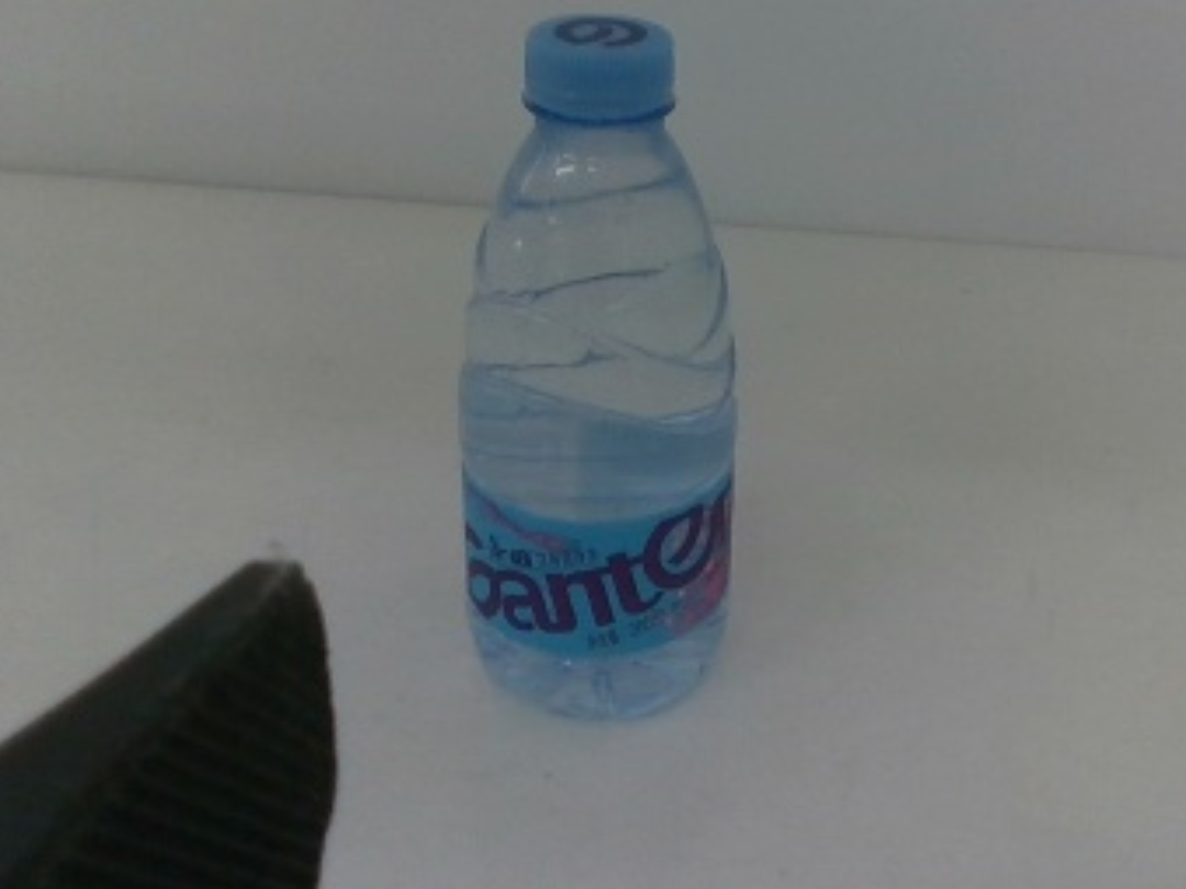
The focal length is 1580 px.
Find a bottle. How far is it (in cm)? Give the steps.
Location: (596, 379)
Edges: (463, 365), (732, 365)
Size in the image = 732 - 463 = 269 px
Real size ≈ 6.0 cm
Distance = focal length × real size / size in the image = 1580 × 6.0 / 269 = 35.2 cm
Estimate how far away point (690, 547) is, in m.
0.362
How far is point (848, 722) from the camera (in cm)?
38.5
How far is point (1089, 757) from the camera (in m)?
0.379
